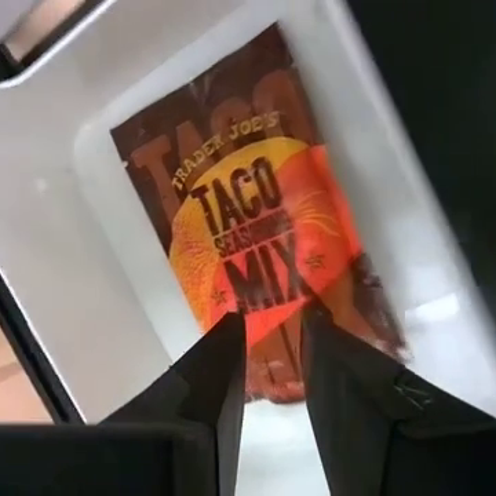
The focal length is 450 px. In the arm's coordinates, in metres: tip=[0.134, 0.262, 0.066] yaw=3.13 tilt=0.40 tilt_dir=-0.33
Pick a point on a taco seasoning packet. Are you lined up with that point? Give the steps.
Taco seasoning packet: at (263, 248)
Going straight down, the gripper lands at: (322, 269)
Offset right in the picture ≈ -0.023 m
Offset up in the picture ≈ 0.006 m
Picture right, in the arm's axes = (cos(yaw), sin(yaw)) = (cos(3.13), sin(3.13)) = (-1.000, 0.012)
Picture up, in the arm's axes = (-sin(yaw), cos(yaw)) = (-0.012, -1.000)
Move = offset right * picture right + offset up * picture up = -0.023 * (-1.000, 0.012) + 0.006 * (-0.012, -1.000) = (0.023, -0.006) m
Goal = tip + move = (0.134, 0.262) + (0.023, -0.006) = (0.157, 0.256) m
Distance to move = sqrt(0.023^2 + (-0.006)^2) = 0.024 m
Lined up (within 0.02 m)? 0.024 >= 0.02, so no
